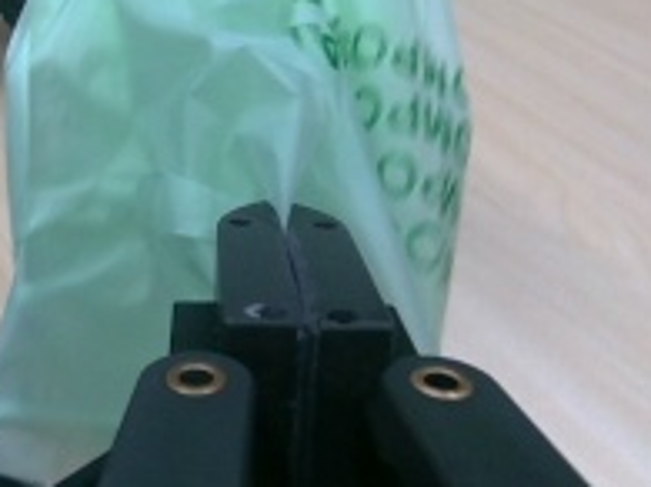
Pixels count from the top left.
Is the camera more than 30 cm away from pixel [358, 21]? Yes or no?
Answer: no
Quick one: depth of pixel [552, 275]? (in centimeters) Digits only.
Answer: 31.2
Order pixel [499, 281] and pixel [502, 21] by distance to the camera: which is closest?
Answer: pixel [499, 281]
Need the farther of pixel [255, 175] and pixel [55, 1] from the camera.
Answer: pixel [55, 1]
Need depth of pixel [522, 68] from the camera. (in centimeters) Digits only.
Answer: 41.9
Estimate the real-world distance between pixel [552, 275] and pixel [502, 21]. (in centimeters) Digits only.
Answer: 20.6
